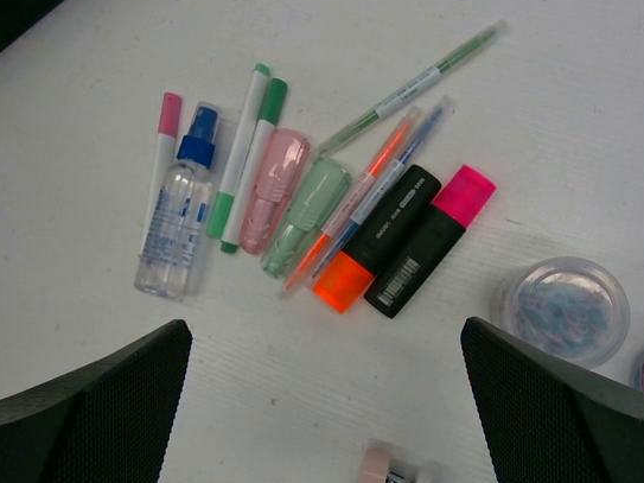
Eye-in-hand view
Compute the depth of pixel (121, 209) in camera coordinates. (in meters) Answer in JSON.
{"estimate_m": 0.34}
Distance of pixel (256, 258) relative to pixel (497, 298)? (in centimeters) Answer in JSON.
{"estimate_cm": 16}
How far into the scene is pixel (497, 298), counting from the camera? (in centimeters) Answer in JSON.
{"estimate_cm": 29}
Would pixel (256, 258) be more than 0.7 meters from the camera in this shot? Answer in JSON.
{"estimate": false}
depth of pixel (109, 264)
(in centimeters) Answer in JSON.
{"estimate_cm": 34}
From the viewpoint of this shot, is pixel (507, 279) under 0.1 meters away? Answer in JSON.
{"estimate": false}
